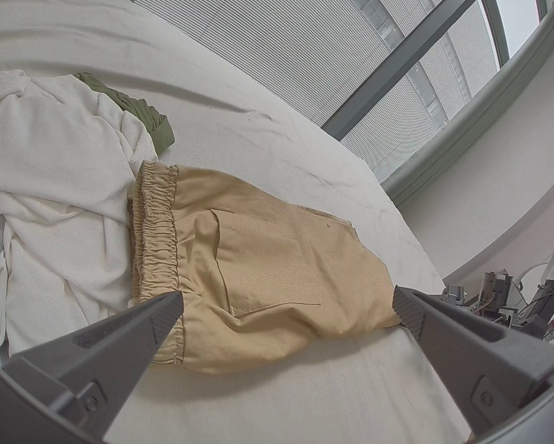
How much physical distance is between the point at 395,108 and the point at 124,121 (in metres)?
1.55

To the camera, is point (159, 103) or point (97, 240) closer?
point (97, 240)

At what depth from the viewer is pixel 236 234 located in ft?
0.75

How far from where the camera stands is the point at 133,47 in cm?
34.9

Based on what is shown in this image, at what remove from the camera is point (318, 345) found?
10.43 inches

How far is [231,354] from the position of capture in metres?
0.15

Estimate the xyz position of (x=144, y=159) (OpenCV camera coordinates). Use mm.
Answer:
(-133, -59, 198)

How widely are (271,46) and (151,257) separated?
3.873ft

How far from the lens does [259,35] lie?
85.2 cm

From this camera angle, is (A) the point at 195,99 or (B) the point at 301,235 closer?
(B) the point at 301,235

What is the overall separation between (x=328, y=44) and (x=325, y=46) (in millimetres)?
21

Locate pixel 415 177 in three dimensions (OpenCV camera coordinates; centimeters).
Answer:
(115.9, -33.2, 164.1)

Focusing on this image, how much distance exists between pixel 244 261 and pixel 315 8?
4.091 feet

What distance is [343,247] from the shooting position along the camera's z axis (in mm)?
422

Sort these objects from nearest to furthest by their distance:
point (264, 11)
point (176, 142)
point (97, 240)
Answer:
point (97, 240), point (176, 142), point (264, 11)

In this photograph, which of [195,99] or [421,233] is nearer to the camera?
[195,99]

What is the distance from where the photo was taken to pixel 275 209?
0.33 metres

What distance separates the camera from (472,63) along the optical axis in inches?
39.96

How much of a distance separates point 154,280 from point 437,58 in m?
1.76

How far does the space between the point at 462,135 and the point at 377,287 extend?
1855 mm

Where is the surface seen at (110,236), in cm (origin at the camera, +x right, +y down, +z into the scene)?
(-12.5, 1.5, 14.7)

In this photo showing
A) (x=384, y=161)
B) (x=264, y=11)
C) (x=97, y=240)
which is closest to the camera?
(x=97, y=240)

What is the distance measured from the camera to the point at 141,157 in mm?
194
